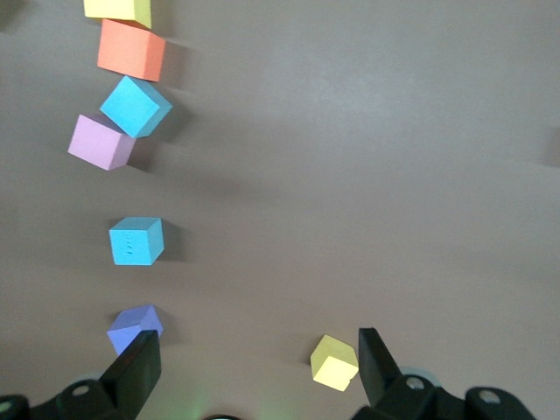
Prompt: How far above or below the gripper's pointing line is the purple block at x=100, y=143 in the wrist camera image?
Response: Up 118 millimetres

Prompt: Which way and how far, on each of its three axes, should the hand travel to reach the light blue block at x=135, y=105?
Response: Left 186 millimetres, up 169 millimetres, forward 319 millimetres

Prompt: The light blue cube at x=136, y=236 on the left side of the tool? (yes/no)
Response: Yes

Prompt: Which way to the purple block at x=100, y=143 from the tool tip, left or right?
Response: Left

